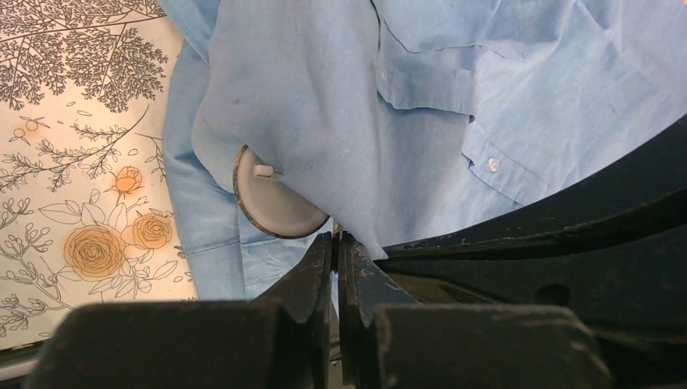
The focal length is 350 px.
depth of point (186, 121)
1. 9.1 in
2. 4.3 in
1
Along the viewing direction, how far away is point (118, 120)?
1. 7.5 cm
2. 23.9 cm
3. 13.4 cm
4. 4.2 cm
2
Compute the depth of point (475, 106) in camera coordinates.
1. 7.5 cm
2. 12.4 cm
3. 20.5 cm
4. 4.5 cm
3
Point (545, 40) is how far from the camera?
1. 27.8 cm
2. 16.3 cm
1
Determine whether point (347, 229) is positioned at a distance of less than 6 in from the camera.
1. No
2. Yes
2
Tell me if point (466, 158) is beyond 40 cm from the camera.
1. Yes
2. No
2
